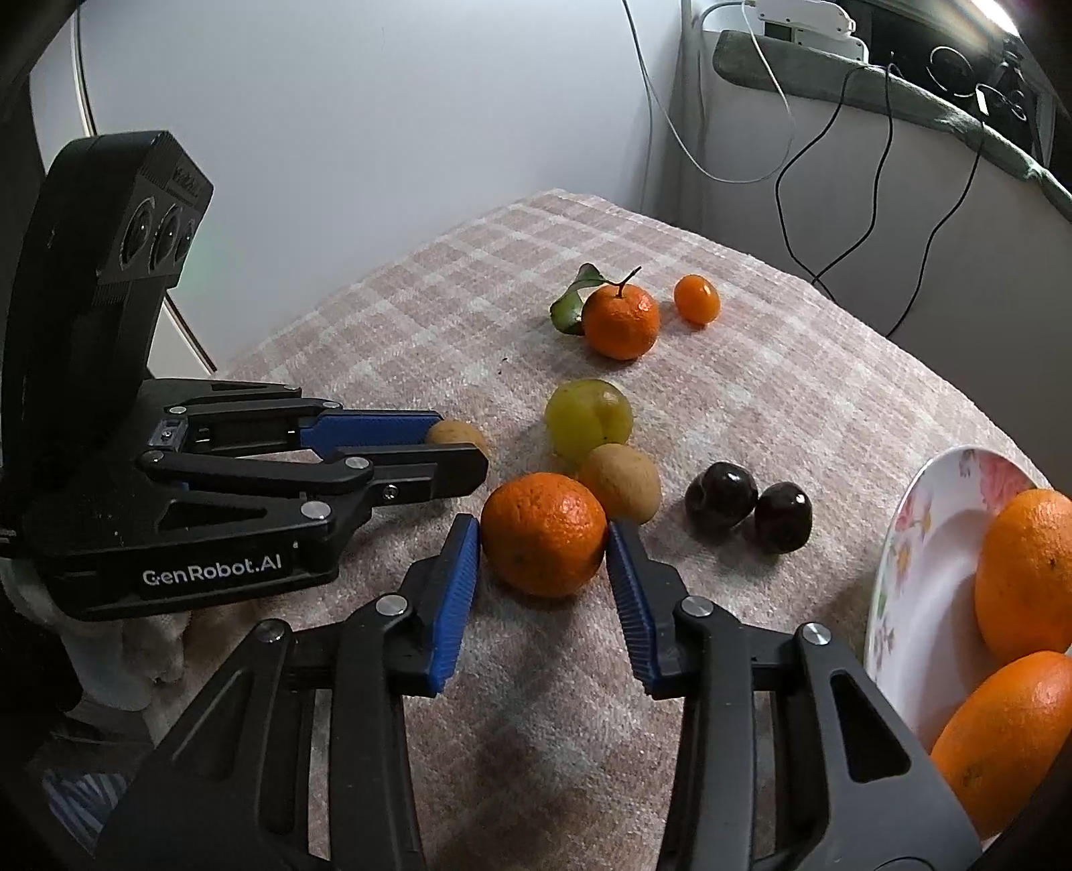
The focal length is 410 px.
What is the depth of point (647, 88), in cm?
37.0
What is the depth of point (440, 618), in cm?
7.6
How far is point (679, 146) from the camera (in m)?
0.471
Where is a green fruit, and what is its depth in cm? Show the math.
Pixel: (586, 415)
Edges: (548, 430), (629, 403)
Size in the image = sqrt((629 - 548)^2 + (430 - 403)^2) = 85 px
Actual size ≈ 3.2 cm
Distance from the camera = focal length * actual size / size in the image = 410 * 3.2 / 85 = 15.4 cm
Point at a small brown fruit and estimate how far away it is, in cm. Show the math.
Pixel: (623, 479)
Edges: (596, 447), (652, 516)
Size in the image = sqrt((652 - 596)^2 + (516 - 447)^2) = 89 px
Actual size ≈ 3.0 cm
Distance from the camera = focal length * actual size / size in the image = 410 * 3.0 / 89 = 13.8 cm
